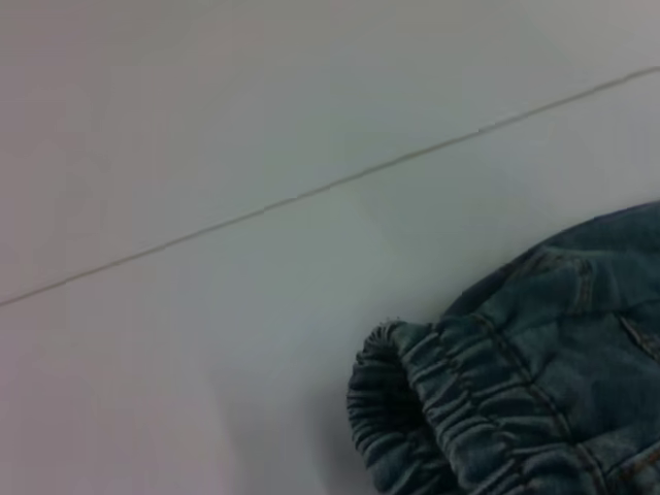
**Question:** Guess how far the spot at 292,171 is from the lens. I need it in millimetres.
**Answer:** 381 millimetres.

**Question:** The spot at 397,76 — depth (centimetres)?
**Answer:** 44 centimetres.

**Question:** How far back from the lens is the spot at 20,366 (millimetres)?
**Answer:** 306 millimetres.

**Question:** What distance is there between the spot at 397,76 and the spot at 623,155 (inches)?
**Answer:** 6 inches.

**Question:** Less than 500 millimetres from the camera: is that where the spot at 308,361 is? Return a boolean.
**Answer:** True

